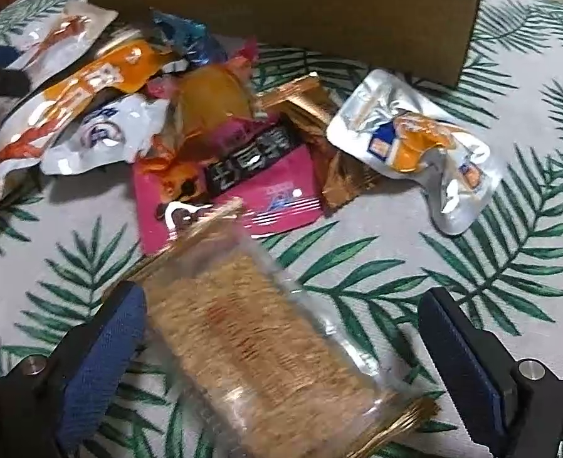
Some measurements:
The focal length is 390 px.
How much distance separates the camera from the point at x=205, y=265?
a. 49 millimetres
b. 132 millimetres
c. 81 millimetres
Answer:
b. 132 millimetres
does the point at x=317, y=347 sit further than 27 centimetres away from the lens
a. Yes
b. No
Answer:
b. No
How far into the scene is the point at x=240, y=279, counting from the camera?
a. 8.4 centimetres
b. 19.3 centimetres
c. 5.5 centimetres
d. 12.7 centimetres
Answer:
d. 12.7 centimetres
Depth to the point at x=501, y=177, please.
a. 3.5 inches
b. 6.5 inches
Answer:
b. 6.5 inches
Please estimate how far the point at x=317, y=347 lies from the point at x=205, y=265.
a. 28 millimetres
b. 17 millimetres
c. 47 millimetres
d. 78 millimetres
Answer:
c. 47 millimetres
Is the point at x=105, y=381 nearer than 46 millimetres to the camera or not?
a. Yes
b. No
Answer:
b. No
